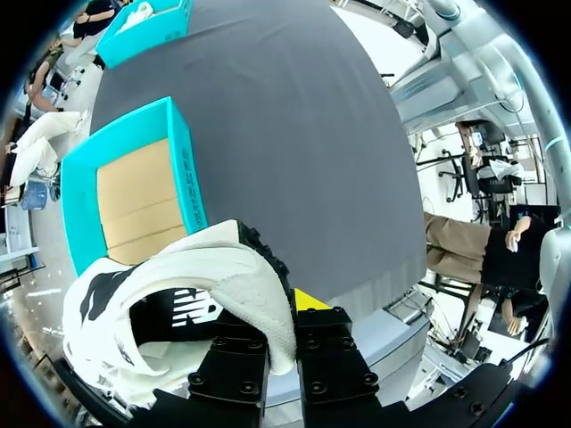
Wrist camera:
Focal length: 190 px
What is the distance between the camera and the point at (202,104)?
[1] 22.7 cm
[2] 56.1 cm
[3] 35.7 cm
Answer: [3] 35.7 cm
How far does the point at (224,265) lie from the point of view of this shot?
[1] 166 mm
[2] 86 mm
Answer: [2] 86 mm
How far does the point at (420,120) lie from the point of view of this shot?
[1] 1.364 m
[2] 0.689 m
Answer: [2] 0.689 m
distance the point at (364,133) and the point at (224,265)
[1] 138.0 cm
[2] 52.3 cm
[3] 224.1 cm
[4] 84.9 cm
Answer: [2] 52.3 cm
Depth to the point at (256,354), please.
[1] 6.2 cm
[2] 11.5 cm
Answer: [1] 6.2 cm
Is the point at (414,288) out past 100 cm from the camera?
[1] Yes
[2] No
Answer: [1] Yes
